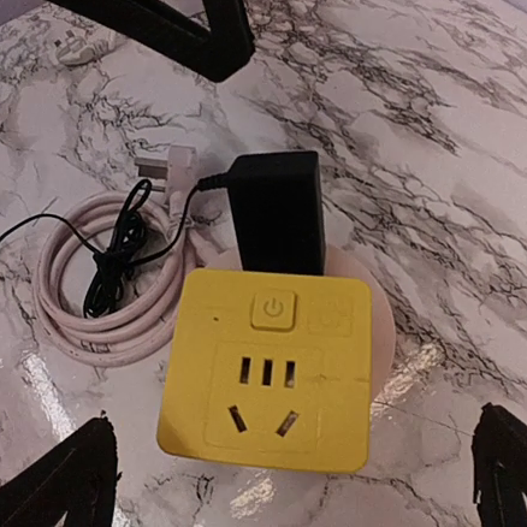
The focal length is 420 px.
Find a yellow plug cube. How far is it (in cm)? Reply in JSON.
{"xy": [266, 389], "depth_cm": 10.9}
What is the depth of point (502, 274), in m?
0.226
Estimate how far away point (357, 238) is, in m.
0.240
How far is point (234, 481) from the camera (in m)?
0.168
